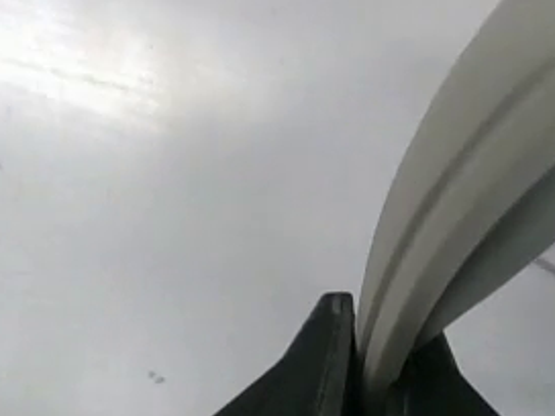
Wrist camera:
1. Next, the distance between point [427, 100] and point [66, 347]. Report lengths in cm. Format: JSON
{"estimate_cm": 23}
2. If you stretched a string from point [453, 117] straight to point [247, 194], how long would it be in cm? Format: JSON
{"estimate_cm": 35}
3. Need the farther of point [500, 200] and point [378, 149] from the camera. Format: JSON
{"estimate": "point [378, 149]"}
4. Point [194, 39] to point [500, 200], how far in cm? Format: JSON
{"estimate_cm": 36}
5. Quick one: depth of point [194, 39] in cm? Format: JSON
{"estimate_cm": 43}
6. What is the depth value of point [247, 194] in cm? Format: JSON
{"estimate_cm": 44}
